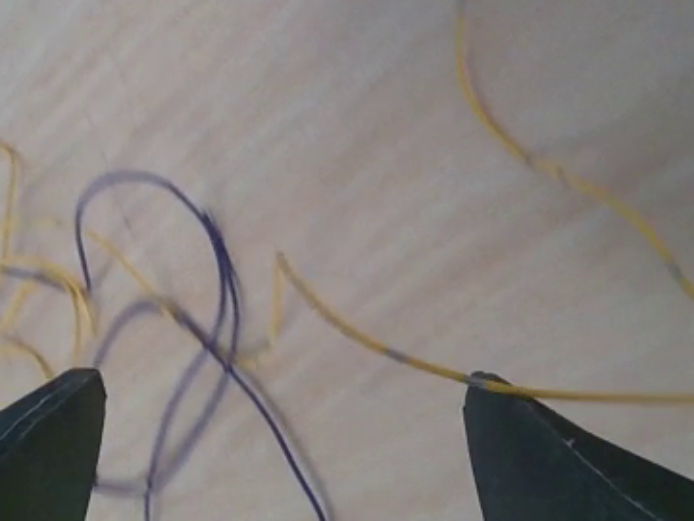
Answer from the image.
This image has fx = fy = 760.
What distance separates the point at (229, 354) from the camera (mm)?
The depth is 247 mm.
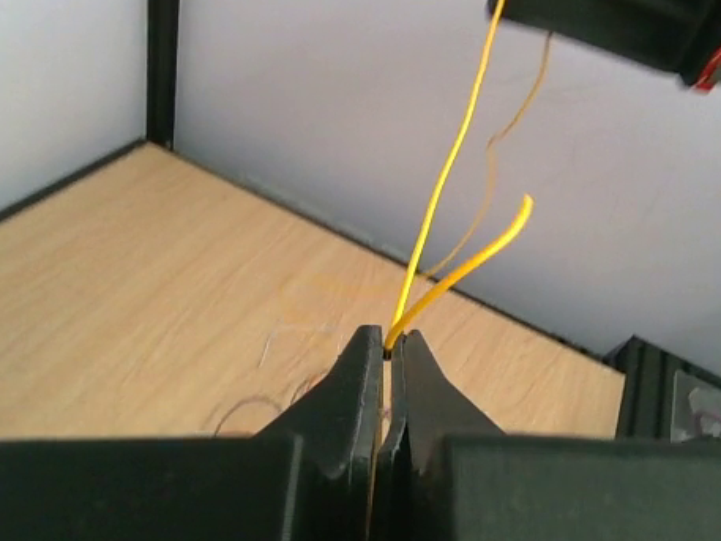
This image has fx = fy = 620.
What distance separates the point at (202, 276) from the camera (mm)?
The depth is 708 mm.
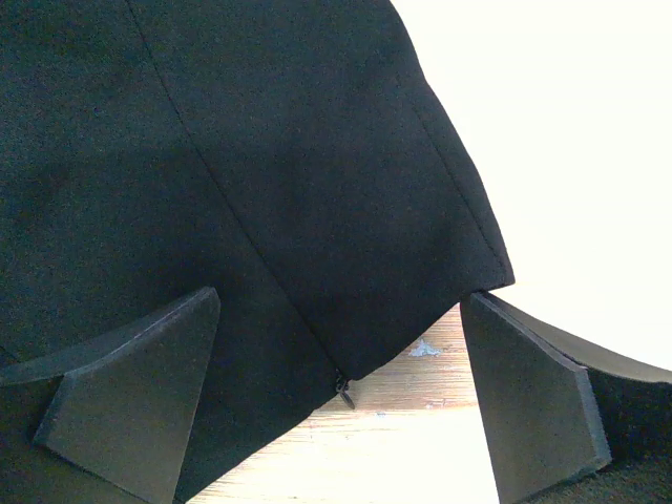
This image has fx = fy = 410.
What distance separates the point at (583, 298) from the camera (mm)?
The depth is 174 mm.
